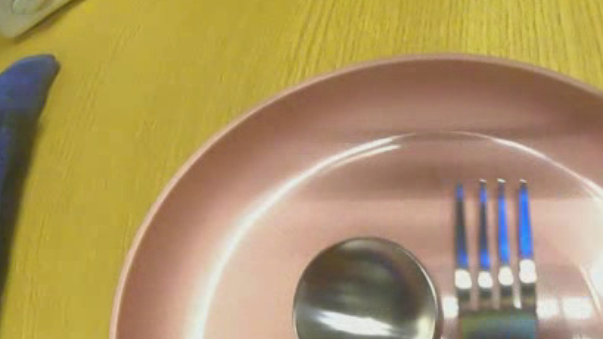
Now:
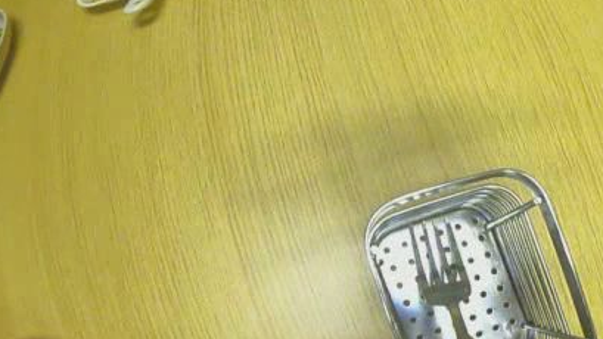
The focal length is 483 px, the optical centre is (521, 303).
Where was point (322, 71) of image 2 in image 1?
out of view
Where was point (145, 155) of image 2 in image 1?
out of view
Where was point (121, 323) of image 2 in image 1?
out of view
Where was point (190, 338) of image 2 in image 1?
out of view
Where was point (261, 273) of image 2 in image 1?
out of view
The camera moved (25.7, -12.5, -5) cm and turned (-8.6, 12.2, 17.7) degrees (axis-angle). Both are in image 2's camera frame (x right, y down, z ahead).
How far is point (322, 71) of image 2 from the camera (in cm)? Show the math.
Match in image 1: out of view, so can't triangulate
Estimated depth ≈ 26.3 cm
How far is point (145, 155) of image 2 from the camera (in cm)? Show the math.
Match in image 1: out of view, so can't triangulate
Estimated depth ≈ 22.7 cm
